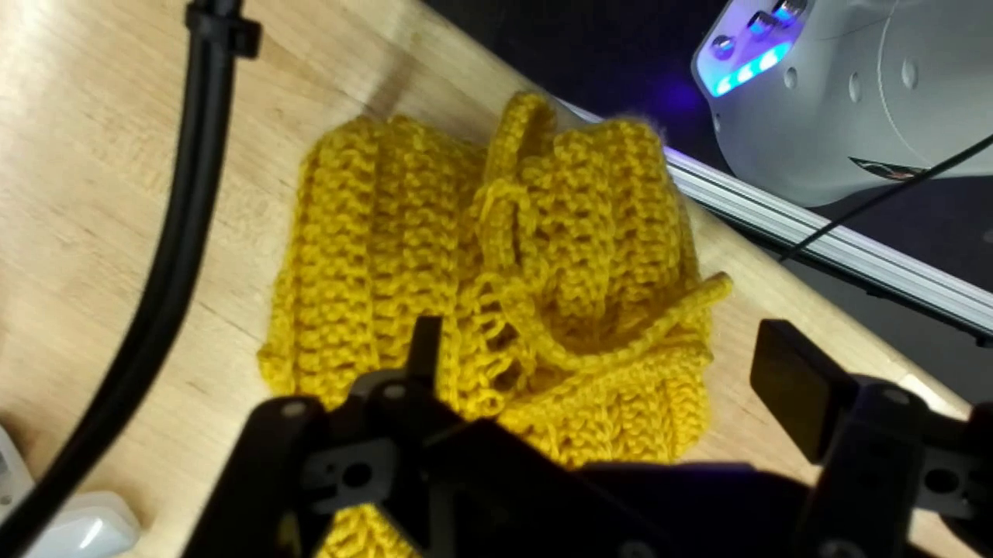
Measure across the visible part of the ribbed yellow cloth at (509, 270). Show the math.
True size ≈ 15.2 cm
Opposite edges: (294, 222), (709, 316)
Size in the image = √((709 − 294)² + (316 − 222)²) = 426 px
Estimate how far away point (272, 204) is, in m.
0.228
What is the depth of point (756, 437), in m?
0.259
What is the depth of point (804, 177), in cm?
37.2
